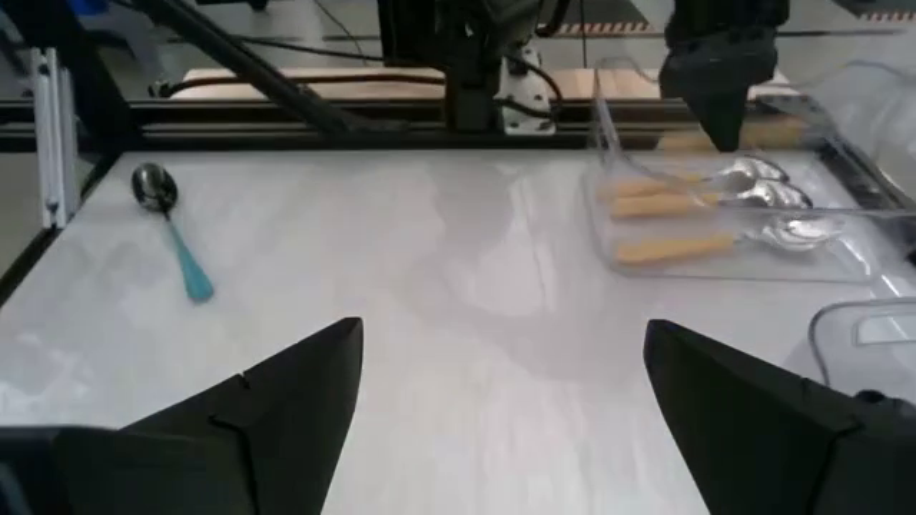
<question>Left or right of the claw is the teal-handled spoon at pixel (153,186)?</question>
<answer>left</answer>
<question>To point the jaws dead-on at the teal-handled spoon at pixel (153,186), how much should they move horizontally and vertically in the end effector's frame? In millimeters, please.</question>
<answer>left: 287 mm and down: 28 mm</answer>
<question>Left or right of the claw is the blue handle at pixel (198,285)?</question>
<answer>left</answer>
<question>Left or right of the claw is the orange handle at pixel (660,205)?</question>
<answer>right</answer>
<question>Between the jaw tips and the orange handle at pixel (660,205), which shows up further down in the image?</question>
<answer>the jaw tips</answer>
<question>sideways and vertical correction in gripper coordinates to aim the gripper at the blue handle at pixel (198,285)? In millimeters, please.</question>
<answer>left: 215 mm and down: 89 mm</answer>
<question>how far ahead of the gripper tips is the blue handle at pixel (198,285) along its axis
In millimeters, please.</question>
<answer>approx. 235 mm</answer>
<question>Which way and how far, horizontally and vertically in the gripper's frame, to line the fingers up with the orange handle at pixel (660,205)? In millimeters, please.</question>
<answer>right: 170 mm and down: 45 mm</answer>
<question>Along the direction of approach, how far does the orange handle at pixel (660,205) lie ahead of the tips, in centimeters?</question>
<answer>approx. 31.6 cm</answer>
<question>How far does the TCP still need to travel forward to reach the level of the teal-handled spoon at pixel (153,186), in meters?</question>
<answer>approx. 0.316 m</answer>
